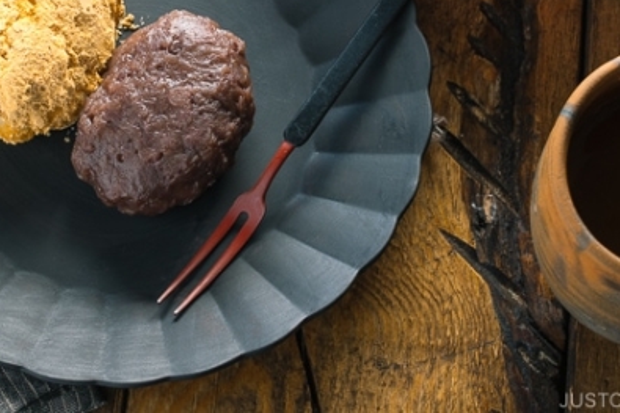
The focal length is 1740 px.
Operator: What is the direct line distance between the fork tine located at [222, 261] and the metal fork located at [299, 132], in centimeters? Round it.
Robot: 5 cm
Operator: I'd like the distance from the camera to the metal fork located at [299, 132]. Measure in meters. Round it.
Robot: 0.57 m
